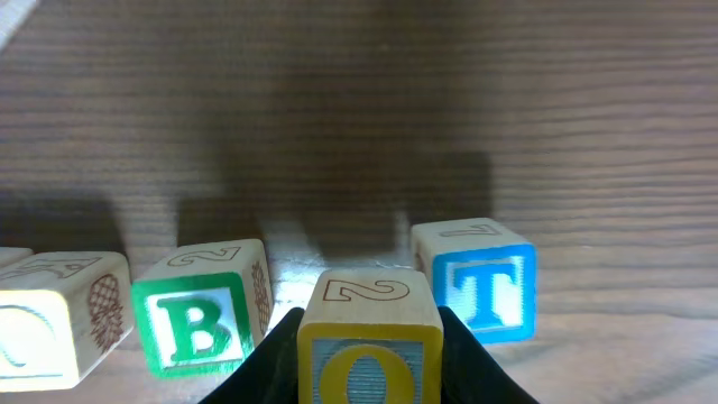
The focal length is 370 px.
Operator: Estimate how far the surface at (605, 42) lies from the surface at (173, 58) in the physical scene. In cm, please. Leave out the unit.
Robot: 14
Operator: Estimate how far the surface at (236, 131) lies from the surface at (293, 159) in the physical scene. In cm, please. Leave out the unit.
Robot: 2
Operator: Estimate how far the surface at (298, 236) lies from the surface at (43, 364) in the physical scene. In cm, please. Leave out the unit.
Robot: 8
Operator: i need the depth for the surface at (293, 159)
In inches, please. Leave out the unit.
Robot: 5
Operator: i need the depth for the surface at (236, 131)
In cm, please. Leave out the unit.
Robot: 12
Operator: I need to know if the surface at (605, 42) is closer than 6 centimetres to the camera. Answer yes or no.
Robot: no
